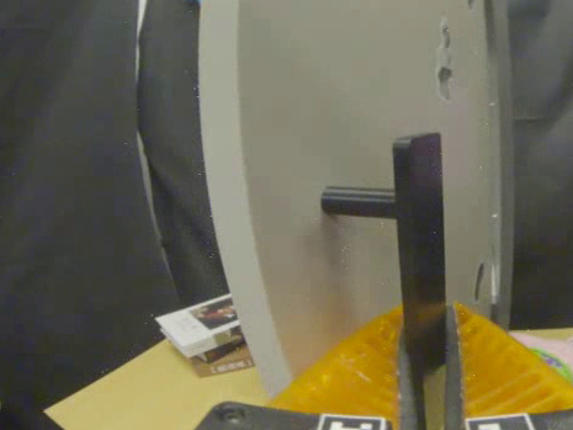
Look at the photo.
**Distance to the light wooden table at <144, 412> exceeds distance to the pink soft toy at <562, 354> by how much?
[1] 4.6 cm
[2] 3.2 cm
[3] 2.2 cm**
[1]

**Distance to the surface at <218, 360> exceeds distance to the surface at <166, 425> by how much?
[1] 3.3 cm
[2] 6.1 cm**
[2]

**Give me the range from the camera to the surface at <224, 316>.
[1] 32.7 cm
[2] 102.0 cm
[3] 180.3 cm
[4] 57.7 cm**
[1]

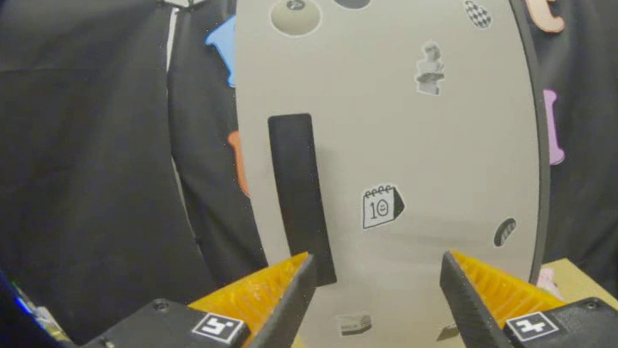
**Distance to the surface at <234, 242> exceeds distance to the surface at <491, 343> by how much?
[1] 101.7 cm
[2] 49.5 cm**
[1]

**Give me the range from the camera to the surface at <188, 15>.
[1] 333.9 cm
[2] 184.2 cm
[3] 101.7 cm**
[3]

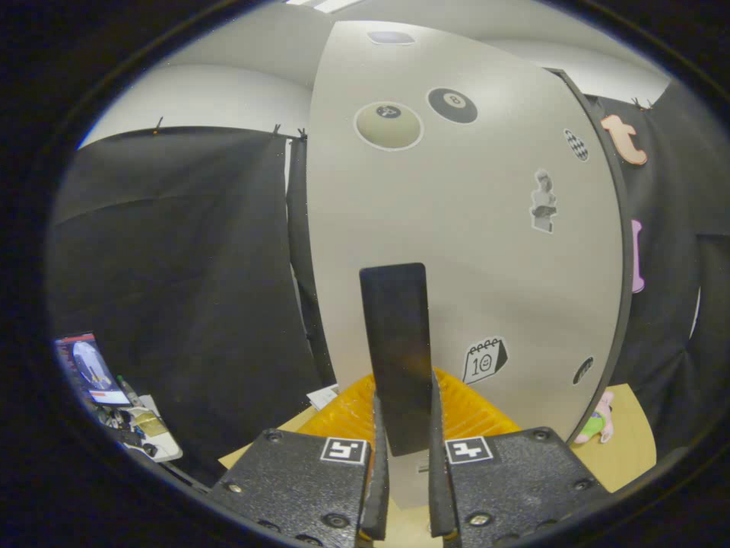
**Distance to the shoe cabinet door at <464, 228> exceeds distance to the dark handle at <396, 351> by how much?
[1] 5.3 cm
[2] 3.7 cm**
[2]

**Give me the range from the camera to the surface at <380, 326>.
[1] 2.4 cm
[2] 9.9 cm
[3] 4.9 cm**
[2]

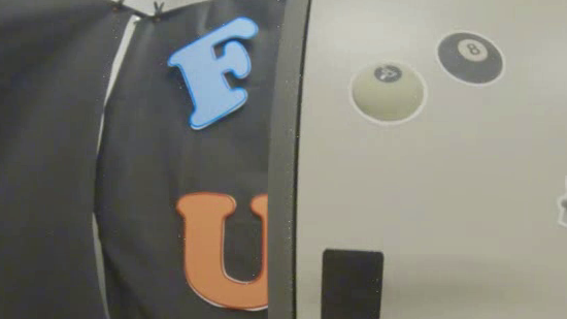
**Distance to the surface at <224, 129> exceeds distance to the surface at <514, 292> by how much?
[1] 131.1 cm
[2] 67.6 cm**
[2]

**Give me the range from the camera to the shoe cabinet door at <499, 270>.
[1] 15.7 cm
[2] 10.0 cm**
[1]

